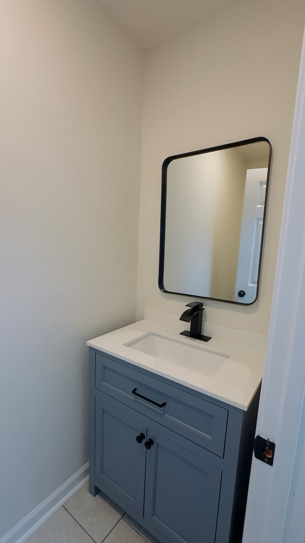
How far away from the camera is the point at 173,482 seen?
1.04 metres

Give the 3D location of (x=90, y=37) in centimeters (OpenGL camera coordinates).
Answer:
(-29, 108, -125)

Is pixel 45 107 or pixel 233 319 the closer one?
pixel 45 107

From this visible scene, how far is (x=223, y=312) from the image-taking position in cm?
135

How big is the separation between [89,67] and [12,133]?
56 centimetres

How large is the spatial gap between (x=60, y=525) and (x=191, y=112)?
2.18 m

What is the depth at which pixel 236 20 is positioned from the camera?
48.4 inches

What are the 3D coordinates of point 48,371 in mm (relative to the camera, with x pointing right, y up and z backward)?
(-495, -479, -1206)

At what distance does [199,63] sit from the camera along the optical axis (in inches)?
53.2

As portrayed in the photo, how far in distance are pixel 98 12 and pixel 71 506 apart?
2460mm

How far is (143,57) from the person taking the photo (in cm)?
156

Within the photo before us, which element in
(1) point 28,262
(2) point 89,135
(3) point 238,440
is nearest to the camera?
(3) point 238,440

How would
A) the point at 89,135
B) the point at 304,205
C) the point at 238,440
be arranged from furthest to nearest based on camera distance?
the point at 89,135
the point at 238,440
the point at 304,205

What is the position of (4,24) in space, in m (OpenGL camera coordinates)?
(-0.52, 0.87, -0.95)

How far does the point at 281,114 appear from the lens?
44.9 inches

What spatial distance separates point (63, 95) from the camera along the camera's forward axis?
45.6 inches

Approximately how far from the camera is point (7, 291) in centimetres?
103

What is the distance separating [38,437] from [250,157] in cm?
165

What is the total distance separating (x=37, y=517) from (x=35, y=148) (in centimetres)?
170

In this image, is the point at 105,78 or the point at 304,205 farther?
the point at 105,78

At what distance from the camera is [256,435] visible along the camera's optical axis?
0.55m

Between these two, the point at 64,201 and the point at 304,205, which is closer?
the point at 304,205

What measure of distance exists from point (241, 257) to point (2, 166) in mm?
1089
